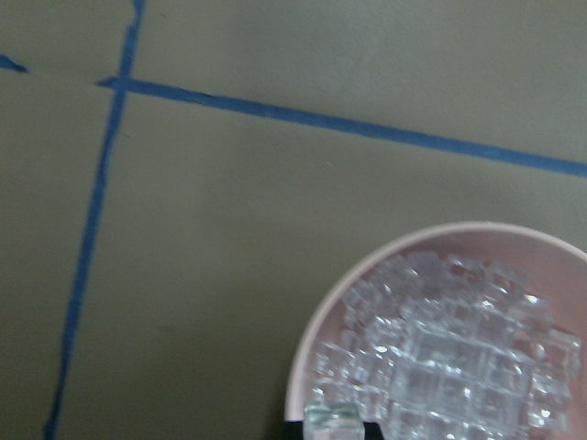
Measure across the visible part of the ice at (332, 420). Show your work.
True span ≈ 2.1 cm
Endpoints: (304, 420), (360, 420)
Apparent span = 360 − 304 = 56 px
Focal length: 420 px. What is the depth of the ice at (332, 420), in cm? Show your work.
Distance from the camera = focal length × true span ÷ apparent span = 420 × 2.1 ÷ 56 = 15.8 cm
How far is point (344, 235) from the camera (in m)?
0.316
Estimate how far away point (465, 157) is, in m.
0.319
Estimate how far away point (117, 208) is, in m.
0.319
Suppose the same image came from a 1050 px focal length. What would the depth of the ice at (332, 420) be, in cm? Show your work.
Distance from the camera = focal length × true span ÷ apparent span = 1050 × 2.1 ÷ 56 = 39.4 cm
